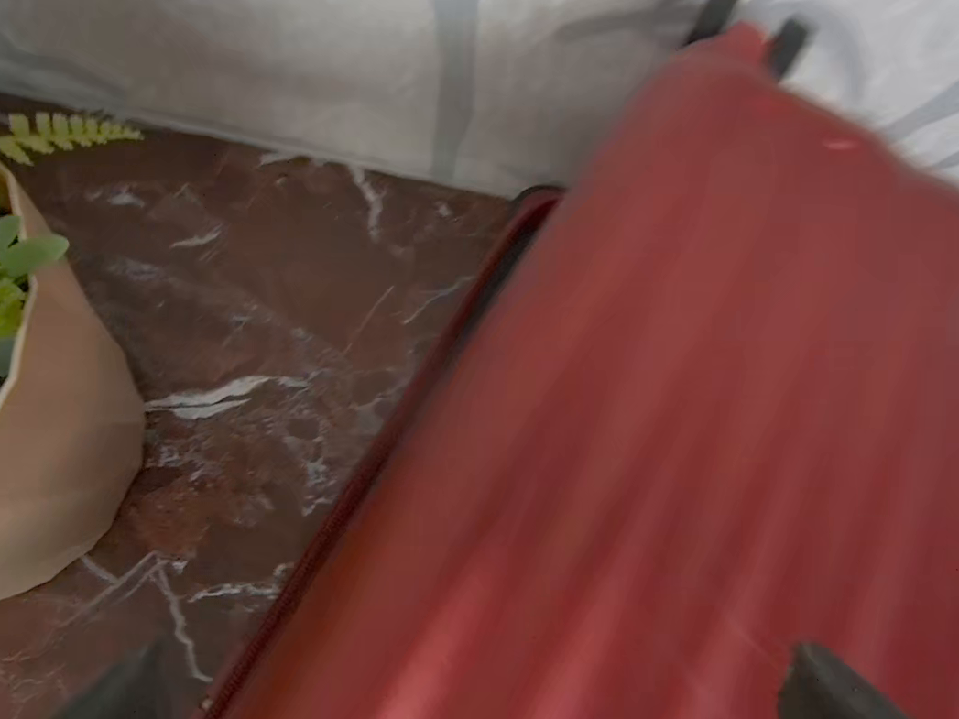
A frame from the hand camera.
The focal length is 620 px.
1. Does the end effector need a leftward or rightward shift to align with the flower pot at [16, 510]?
left
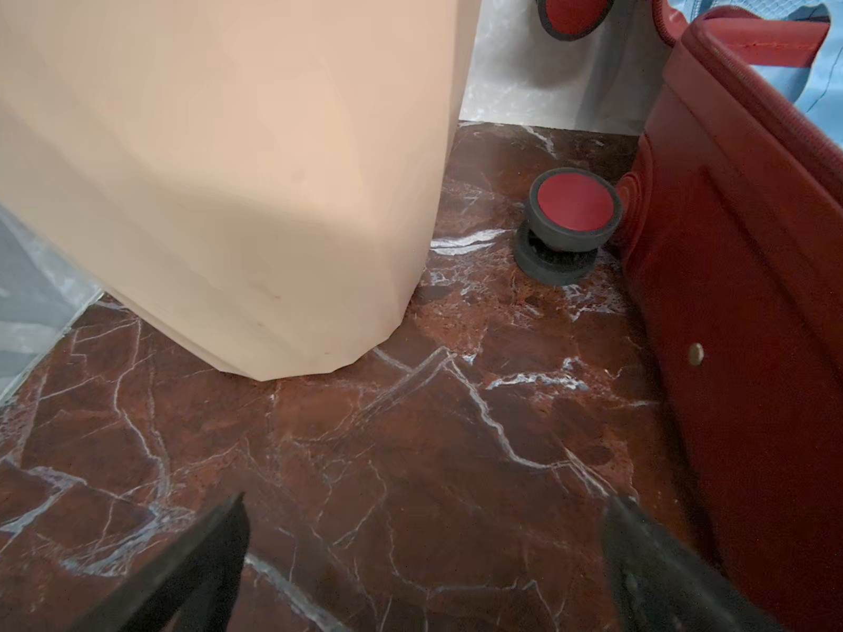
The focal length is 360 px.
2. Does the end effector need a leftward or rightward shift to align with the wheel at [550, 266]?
right
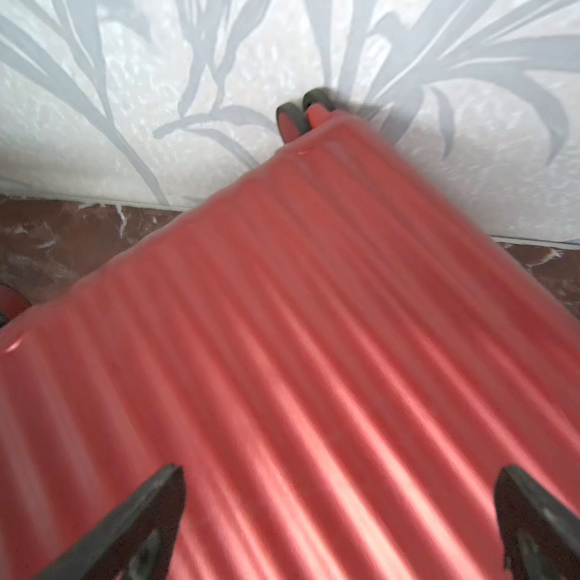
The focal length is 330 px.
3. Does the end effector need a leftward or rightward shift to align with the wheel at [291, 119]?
left
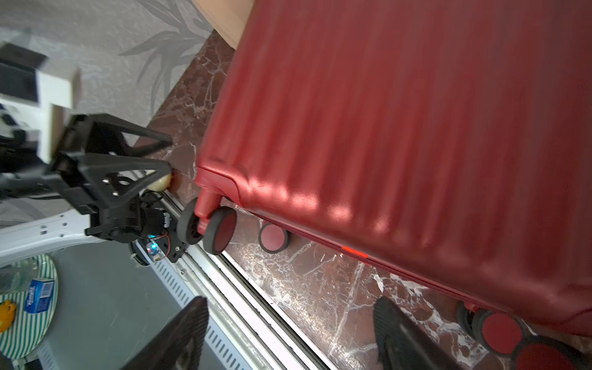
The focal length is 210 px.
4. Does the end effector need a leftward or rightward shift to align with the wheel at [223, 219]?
left
